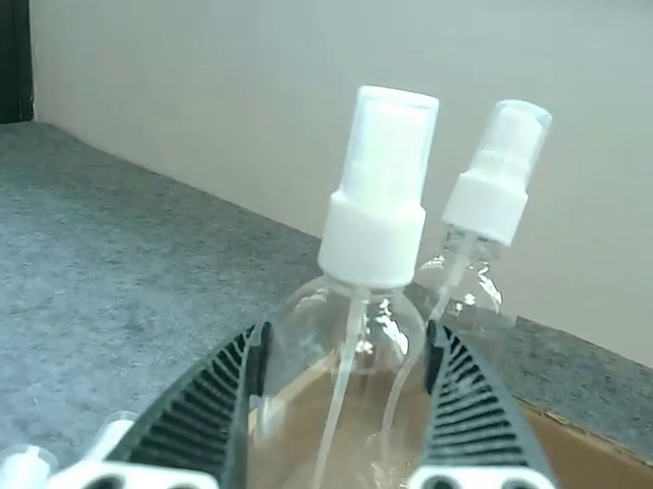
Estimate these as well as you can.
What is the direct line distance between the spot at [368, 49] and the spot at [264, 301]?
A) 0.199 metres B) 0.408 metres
A
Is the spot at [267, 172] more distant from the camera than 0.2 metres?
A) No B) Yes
B
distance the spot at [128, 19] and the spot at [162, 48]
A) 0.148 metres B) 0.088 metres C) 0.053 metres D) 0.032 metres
C
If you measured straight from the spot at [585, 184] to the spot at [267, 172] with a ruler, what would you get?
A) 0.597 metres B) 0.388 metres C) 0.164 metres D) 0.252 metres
D
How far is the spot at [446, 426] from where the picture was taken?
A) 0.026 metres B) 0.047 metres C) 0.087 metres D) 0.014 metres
C
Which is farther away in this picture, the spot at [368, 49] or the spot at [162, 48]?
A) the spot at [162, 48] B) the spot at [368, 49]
A
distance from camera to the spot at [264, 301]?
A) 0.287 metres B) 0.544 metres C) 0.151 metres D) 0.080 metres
A
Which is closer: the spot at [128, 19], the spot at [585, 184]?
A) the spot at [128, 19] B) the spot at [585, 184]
B
